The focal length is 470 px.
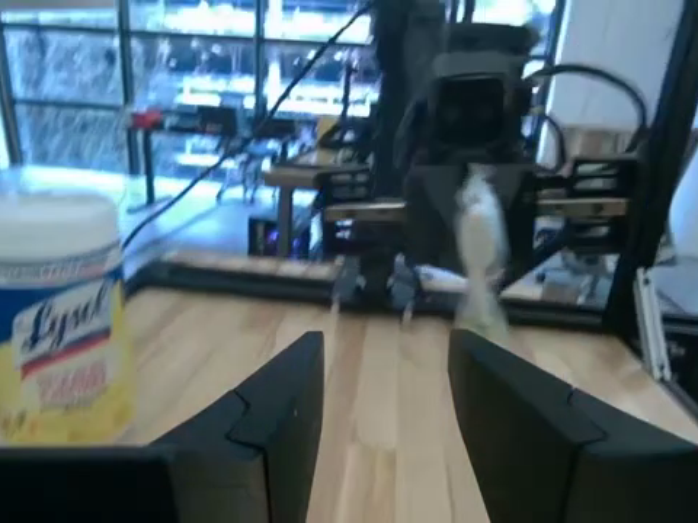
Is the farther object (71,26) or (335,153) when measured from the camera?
(71,26)

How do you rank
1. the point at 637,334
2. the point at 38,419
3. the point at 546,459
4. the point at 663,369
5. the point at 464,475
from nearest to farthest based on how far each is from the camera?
the point at 546,459 < the point at 38,419 < the point at 464,475 < the point at 663,369 < the point at 637,334

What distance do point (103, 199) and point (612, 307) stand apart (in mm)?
663

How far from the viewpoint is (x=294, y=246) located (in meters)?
2.13

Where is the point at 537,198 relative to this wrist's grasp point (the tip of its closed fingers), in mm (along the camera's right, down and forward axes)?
(94, -55, 150)

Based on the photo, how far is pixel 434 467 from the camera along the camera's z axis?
1.350ft

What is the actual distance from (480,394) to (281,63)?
469.6cm

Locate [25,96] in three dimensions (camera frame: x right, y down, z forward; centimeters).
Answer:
(-330.4, -168.6, 477.3)

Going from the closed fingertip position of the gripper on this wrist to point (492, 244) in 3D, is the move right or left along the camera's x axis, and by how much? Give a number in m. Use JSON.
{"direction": "right", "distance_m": 0.050}

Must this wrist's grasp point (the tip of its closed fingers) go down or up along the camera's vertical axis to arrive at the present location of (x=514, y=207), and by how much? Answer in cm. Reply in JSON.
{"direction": "up", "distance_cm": 5.0}

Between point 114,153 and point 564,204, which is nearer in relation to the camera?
point 564,204

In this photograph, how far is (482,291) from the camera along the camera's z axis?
0.21 meters

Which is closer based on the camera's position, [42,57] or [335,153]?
[335,153]

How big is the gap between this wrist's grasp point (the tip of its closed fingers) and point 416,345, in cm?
52.8

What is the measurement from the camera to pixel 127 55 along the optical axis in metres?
4.52

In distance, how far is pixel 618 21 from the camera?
11.884 ft

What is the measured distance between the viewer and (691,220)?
371.4 centimetres

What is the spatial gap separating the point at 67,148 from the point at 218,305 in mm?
5158

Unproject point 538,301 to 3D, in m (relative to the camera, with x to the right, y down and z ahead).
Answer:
(0.299, 0.063, 0.740)

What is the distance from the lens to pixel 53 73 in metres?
4.67

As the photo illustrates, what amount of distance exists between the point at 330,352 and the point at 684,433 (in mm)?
390

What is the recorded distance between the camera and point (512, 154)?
0.28 meters

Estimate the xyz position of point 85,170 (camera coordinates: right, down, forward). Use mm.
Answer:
(-2773, -955, 4925)

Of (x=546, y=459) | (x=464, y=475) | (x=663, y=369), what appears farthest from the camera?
(x=663, y=369)

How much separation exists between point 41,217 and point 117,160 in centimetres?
512.7

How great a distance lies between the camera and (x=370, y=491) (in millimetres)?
380

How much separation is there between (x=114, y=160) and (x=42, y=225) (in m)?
5.14
